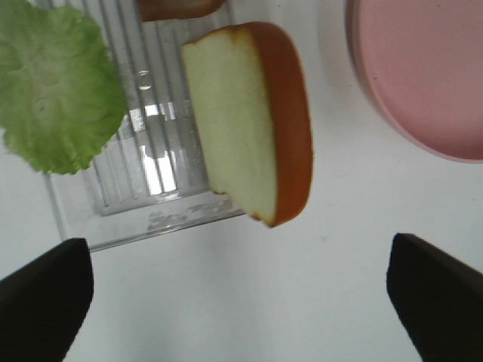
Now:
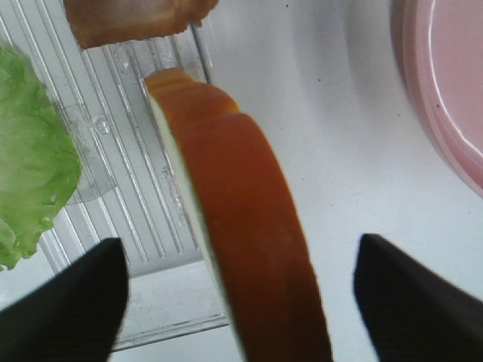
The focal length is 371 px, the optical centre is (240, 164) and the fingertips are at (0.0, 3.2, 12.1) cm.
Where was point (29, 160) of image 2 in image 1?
[90, 100]
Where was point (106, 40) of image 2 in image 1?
[159, 16]
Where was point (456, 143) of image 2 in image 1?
[391, 106]
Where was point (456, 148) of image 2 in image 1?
[391, 109]
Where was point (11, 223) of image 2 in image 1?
[74, 143]
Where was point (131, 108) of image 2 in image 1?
[167, 69]
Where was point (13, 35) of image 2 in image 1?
[91, 9]
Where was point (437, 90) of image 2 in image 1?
[374, 64]
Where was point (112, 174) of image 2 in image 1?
[146, 118]
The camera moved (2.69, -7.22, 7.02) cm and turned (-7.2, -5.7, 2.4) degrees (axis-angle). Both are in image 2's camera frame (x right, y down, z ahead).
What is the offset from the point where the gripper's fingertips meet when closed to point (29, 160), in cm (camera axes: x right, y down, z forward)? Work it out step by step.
Same point in image 1: (90, 100)
Lens distortion: small
Corrected for the turn = (90, 100) rotated by (7.2, 5.7, -2.4) degrees = (124, 59)
Disparity in y = 59 - 160 = -101 px
Pixels from centre = 59 - 164 = -105 px
Depth = (focal length * move down - pixels from centre * move ahead) / disparity = (371 * (-7.22) - (-105) * 7.02) / (-101) = (-2678.62 - (-737.1)) / (-101) = -1941.52 / (-101) = 19.2 cm
Right of the camera ~ -10.7 cm
Down from the camera ~ -0.2 cm
Offset = (right, down, depth) - fingertips = (-10.7, -0.2, 19.2) - (0.0, 3.2, 12.1) = (-10.7, -3.4, 7.1) cm
Between the fingers? no
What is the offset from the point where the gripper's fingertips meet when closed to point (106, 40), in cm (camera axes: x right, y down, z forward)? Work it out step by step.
Same point in image 1: (159, 16)
Lens distortion: small
Corrected for the turn = (159, 16) rotated by (7.2, 5.7, -2.4) degrees = (186, -35)
Disparity in x = 186 - 106 = 80 px
Pixels from centre = 186 - 240 = -54 px
Depth = (focal length * move right - pixels from centre * move ahead) / disparity = (371 * 2.69 - (-54) * 7.02) / 80 = (997.99 - (-379.08)) / 80 = 1377.07 / 80 = 17.2 cm
Right of the camera = (x - centre x) * depth / focal length = (106 - 240) * 17.2 / 371 = -6.2 cm
Down from the camera = (y - centre y) * depth / focal length = (40 - 164) * 17.2 / 371 = -5.7 cm
Offset = (right, down, depth) - fingertips = (-6.2, -5.7, 17.2) - (0.0, 3.2, 12.1) = (-6.2, -8.9, 5.1) cm
Between the fingers? no
